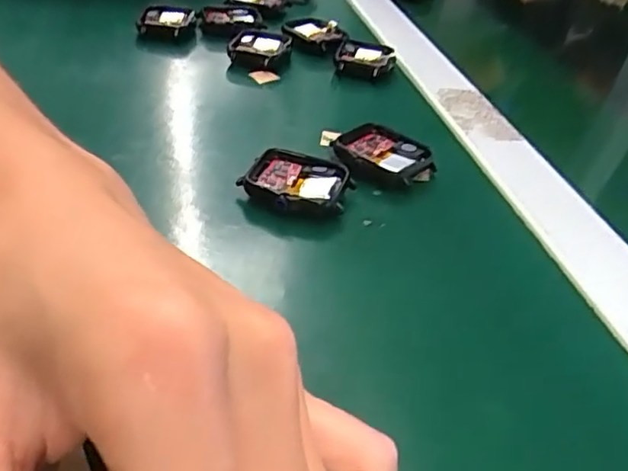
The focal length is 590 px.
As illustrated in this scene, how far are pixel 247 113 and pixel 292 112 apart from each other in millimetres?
32

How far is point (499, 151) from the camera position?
0.335 metres

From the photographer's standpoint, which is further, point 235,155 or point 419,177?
point 235,155

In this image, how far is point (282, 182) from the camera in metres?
0.270

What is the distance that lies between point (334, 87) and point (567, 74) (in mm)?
1285

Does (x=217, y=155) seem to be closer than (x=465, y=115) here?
No

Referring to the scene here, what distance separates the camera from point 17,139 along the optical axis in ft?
0.566

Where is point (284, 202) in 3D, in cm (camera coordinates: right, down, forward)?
(-1.3, -1.4, 25.1)

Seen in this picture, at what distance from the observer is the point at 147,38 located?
1.308ft

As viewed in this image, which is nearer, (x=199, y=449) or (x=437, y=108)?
(x=199, y=449)

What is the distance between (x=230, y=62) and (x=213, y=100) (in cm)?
2.8

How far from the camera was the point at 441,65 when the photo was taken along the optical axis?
45.1cm

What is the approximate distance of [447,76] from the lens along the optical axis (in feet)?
1.472

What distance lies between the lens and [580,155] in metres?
0.880

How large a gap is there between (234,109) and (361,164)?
0.129 m

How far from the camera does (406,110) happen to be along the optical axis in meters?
0.363

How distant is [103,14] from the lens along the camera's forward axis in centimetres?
43.1

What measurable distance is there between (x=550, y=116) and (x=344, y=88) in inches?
53.48

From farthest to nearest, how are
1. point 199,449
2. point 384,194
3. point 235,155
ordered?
point 235,155, point 384,194, point 199,449

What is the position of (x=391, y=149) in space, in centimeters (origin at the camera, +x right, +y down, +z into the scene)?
(3.9, -4.3, 30.0)

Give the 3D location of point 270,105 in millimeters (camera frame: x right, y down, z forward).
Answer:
(-28, -83, 376)

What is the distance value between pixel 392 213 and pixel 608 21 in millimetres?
1302

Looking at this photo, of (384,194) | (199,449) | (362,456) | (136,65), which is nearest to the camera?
(199,449)
